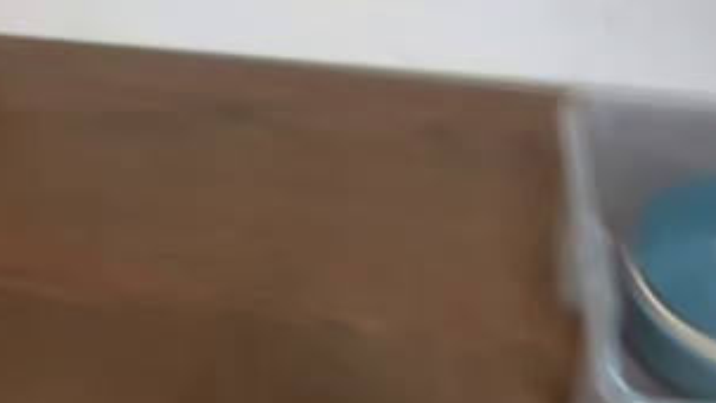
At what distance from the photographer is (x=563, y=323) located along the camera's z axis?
1.909 ft

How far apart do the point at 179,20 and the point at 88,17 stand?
0.335ft

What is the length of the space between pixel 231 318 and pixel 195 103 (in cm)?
29.2

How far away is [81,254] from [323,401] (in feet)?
0.801

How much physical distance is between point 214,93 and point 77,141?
0.478 ft

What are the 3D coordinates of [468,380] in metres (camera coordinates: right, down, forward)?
(0.078, 0.127, 0.541)

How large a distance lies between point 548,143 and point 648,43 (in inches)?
5.38

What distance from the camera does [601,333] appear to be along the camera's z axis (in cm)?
40.5

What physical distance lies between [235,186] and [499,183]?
239 millimetres

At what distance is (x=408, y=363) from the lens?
0.551 meters

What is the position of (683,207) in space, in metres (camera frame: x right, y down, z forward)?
(0.225, 0.004, 0.525)

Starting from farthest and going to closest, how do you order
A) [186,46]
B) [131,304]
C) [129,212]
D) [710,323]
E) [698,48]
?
[186,46] > [698,48] > [129,212] > [131,304] > [710,323]

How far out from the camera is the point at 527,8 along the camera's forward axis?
748 mm

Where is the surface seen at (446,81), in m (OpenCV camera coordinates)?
(0.095, -0.127, 0.826)

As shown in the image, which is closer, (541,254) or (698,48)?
(541,254)

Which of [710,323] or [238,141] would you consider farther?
[238,141]

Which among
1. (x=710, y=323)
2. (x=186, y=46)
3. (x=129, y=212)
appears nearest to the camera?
(x=710, y=323)

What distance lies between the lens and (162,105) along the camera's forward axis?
2.583 feet

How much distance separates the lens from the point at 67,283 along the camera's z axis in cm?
60.3

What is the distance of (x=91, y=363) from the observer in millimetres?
546

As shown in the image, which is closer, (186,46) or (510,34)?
(510,34)

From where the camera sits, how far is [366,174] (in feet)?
2.337

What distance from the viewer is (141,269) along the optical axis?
618mm
